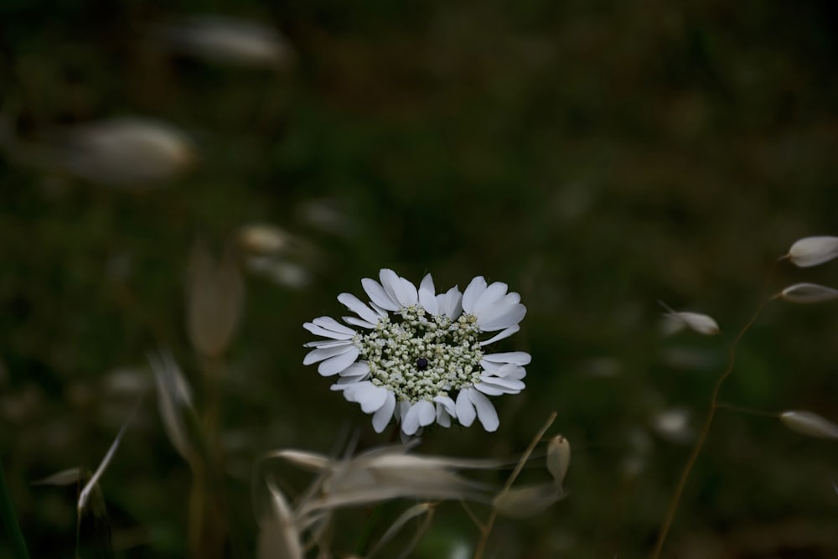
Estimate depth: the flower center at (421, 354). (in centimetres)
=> 32.0 centimetres.
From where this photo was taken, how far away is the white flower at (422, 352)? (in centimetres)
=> 32.0 centimetres.
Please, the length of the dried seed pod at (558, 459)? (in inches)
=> 0.6 inches.
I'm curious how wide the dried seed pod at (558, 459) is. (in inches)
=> 0.2 inches.
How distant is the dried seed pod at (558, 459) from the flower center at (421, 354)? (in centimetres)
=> 4.5 centimetres.
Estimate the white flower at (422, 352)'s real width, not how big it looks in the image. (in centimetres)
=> 5.8 centimetres.
